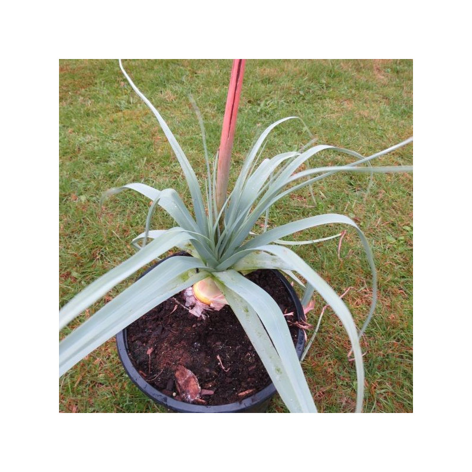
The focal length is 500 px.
what is distance of the pink dried stem to the camera
Report lengths in metres. Reply in plain English.
Maybe 0.774m.

Kindly provide the distance between the pink dried stem at (x=228, y=131) and the black plastic pot at (x=183, y=406). Report lengths in metres. Reply in plain English.
I'd say 0.437m.

Judge whether the black plastic pot lies more than 0.4m away from the camera. True or false?
true

The surface at (x=214, y=364) is how far from the surface at (x=236, y=230) in metres? Reply in plain English.
My estimate is 0.234m.

